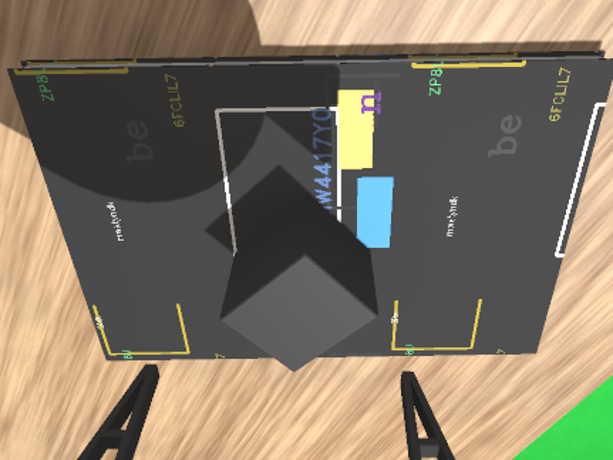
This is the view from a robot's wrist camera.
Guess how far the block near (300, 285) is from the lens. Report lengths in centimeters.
17.5cm
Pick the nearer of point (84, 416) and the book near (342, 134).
The book near (342, 134)
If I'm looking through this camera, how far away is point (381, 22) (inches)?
6.9in
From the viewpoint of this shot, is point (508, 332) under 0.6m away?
Yes
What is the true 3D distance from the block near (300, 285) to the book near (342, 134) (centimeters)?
5.5cm
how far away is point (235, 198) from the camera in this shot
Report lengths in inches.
8.0in
